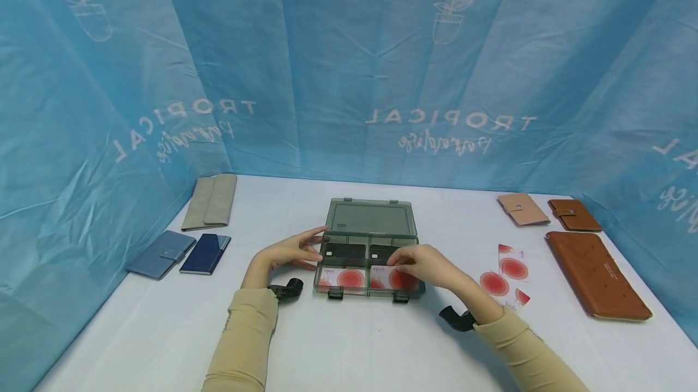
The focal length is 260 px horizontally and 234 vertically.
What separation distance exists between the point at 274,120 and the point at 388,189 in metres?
0.35

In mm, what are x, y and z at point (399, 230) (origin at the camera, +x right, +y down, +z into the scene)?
(97, 87, 582)

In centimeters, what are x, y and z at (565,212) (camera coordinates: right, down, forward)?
(51.2, 4.7, 64.4)

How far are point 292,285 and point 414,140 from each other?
0.45 metres

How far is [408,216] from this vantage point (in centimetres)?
62.5

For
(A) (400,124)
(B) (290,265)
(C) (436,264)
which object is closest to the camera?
(C) (436,264)

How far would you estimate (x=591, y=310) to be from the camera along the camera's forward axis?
0.46m

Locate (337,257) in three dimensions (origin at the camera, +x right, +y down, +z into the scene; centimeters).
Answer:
(-3.6, 14.3, 54.5)

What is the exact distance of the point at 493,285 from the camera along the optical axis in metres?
0.51

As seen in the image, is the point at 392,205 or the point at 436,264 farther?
the point at 392,205

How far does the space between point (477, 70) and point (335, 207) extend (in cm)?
44.3

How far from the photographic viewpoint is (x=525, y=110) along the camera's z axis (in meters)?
0.56

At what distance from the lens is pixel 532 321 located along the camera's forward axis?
45.6 cm

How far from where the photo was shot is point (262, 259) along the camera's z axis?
0.45 metres

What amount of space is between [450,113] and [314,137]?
1.053 ft

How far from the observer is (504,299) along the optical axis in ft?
1.60

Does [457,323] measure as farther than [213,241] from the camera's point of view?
No

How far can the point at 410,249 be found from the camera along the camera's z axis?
43.7 cm

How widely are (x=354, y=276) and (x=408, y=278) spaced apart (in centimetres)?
10.5

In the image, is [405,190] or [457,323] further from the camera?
[405,190]

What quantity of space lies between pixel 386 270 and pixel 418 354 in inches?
5.87

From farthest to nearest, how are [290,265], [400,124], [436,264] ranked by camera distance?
[400,124] → [290,265] → [436,264]

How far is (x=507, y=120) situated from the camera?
0.58 m
